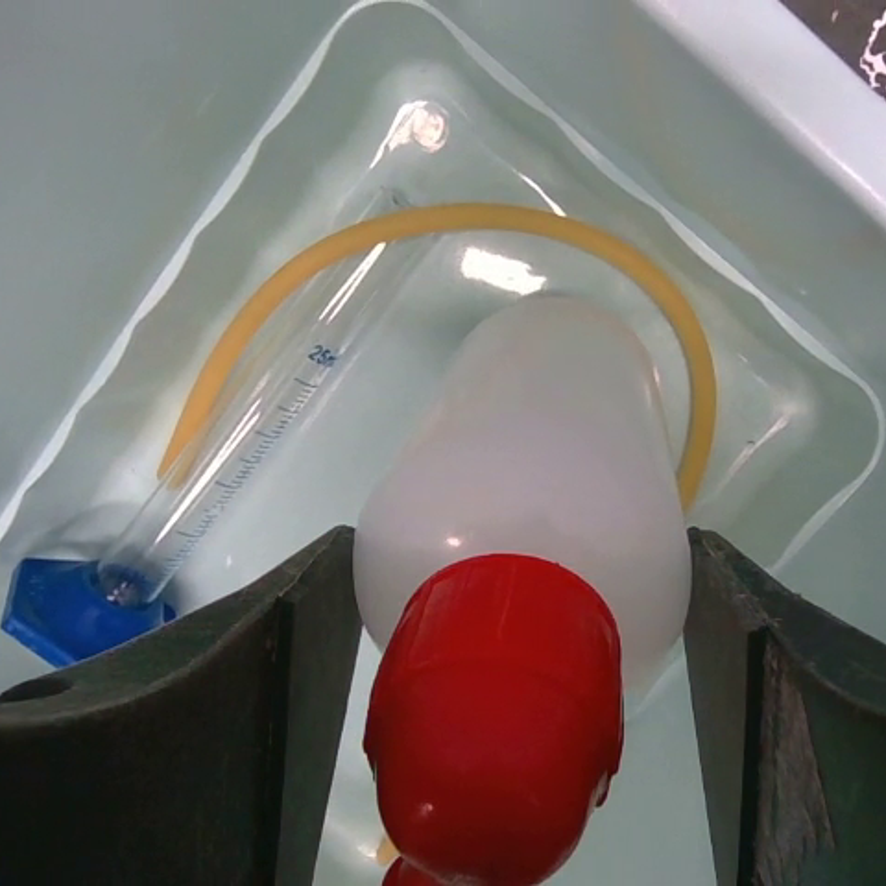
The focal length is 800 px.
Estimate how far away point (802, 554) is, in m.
0.220
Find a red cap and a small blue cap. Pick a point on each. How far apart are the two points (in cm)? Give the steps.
Red cap: pixel (495, 706), depth: about 9.3 cm
Small blue cap: pixel (65, 619), depth: about 23.5 cm
Gap in the image plane: about 14.1 cm
Depth gap = 23.5 - 9.3 = 14.2 cm
Total distance = sqrt(gap in the image plane^2 + depth gap^2) = sqrt(14.1^2 + 14.2^2) = 20.0 cm
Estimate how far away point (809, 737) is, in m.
0.076
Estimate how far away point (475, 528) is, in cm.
12.1
